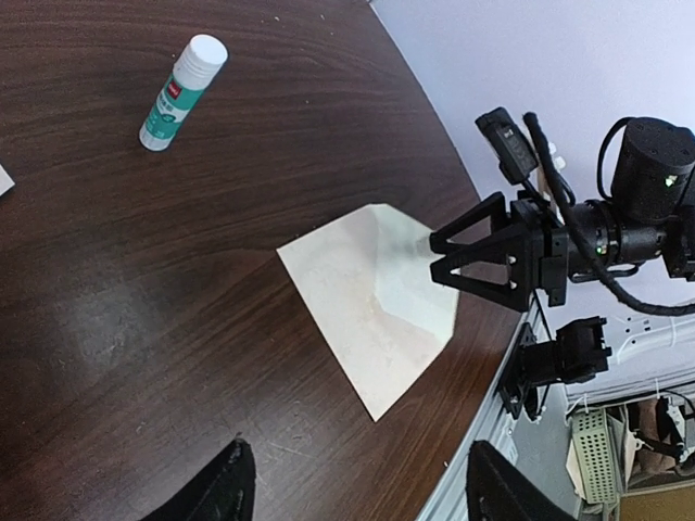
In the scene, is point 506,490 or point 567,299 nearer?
point 506,490

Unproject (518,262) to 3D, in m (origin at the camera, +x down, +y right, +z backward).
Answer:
(-0.006, 0.113, -0.239)

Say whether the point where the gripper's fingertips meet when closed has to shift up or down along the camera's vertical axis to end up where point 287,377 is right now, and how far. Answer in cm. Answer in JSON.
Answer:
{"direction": "down", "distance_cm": 2.0}

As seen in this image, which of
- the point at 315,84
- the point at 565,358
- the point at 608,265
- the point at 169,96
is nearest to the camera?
the point at 169,96

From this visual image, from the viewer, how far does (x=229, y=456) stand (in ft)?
0.262

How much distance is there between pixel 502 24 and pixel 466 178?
31.7cm

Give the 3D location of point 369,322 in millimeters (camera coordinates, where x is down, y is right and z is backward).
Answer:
(45, 11, -320)

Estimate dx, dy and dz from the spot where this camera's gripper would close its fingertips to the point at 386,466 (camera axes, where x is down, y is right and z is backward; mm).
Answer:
(112, 23, -187)

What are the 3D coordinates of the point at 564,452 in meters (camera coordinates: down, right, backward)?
(0.377, 0.433, -0.617)

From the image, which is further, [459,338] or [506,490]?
[459,338]

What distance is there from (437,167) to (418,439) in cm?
38.6

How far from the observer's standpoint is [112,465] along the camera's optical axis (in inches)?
5.65

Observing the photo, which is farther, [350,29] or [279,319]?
[350,29]

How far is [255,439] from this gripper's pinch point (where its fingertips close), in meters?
0.145

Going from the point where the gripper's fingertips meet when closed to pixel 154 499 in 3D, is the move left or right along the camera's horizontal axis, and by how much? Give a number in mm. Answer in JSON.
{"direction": "left", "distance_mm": 112}

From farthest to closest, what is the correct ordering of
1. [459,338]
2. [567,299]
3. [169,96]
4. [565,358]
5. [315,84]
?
[567,299]
[565,358]
[459,338]
[315,84]
[169,96]

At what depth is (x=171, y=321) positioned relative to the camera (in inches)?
7.72

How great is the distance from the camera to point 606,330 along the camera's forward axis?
43.2cm

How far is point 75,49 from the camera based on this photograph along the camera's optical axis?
17.9 cm

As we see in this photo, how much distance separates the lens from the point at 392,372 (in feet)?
1.053

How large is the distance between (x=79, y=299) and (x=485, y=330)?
0.472 m

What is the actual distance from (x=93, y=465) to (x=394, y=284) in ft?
0.975

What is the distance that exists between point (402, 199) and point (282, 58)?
21.4cm

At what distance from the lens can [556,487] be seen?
0.546 m

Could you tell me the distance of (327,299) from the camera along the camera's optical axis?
0.957ft

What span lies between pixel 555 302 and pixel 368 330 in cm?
15.7

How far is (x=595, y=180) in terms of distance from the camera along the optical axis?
21.68 inches
